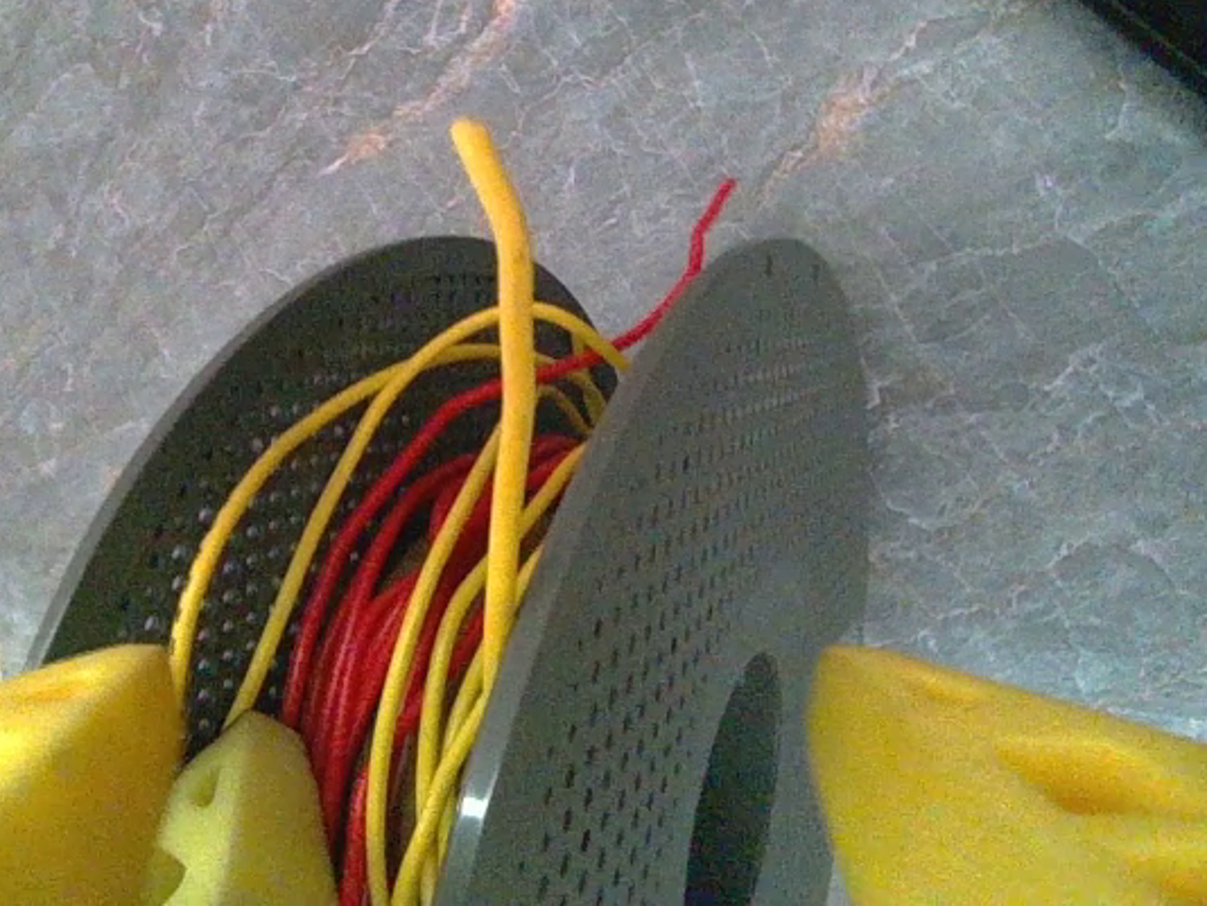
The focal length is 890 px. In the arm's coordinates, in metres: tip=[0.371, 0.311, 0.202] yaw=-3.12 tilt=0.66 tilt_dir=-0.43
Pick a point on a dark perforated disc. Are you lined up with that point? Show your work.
Dark perforated disc: at (636, 769)
Spot straight below the gripper: (877, 387)
Offset right in the image ≈ 0.010 m (measured parallel to the ground, though from here the point appears left of the landing spot)
Offset up in the image ≈ -0.014 m
Image right, in the arm's axes = (cos(yaw), sin(yaw)) = (cos(-3.12), sin(-3.12)) = (-1.000, -0.022)
Image up, in the arm's axes = (-sin(yaw), cos(yaw)) = (0.022, -1.000)
Move = offset right × image right + offset up × image up = 0.010 × (-1.000, -0.022) + (-0.014) × (0.022, -1.000) = (-0.010, 0.014) m
New position = tip + move = (0.371, 0.311) + (-0.010, 0.014) = (0.361, 0.325) m
Length of the move = √((-0.010)² + 0.014²) = 0.017 m
Lined up (within 0.02 m)? 0.017 < 0.02, so yes
